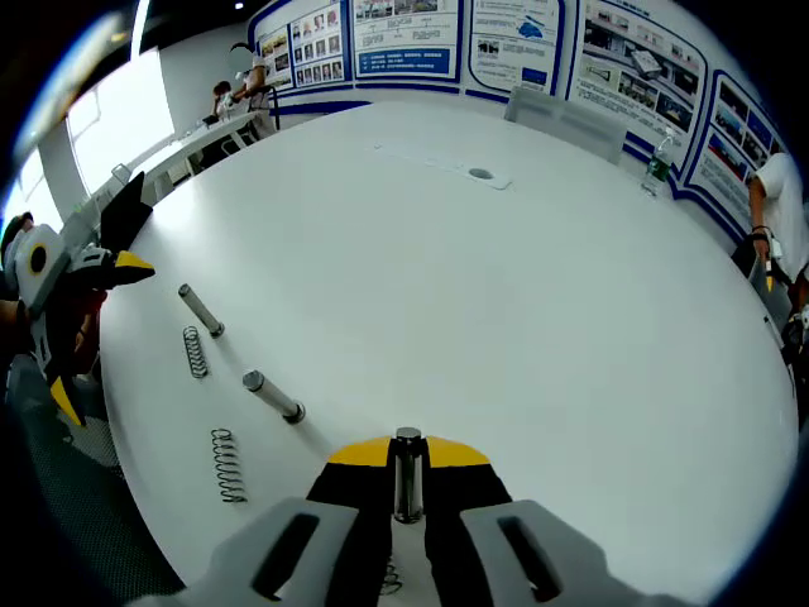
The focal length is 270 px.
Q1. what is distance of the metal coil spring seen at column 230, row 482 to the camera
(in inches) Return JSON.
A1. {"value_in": 4.9}

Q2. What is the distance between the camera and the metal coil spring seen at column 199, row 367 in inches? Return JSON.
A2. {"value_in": 6.7}

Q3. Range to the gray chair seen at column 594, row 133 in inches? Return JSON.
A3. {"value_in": 21.6}

